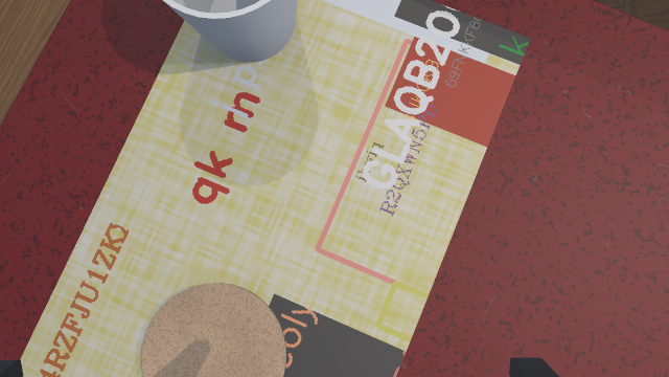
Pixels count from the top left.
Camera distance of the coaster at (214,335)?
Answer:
Approximately 36.2 cm.
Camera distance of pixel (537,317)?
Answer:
Approximately 36.2 cm.
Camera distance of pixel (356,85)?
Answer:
Approximately 38.8 cm.
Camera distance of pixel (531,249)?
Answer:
Approximately 36.9 cm.
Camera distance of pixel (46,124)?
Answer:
Approximately 39.1 cm.
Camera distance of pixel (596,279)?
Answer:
Approximately 36.5 cm.
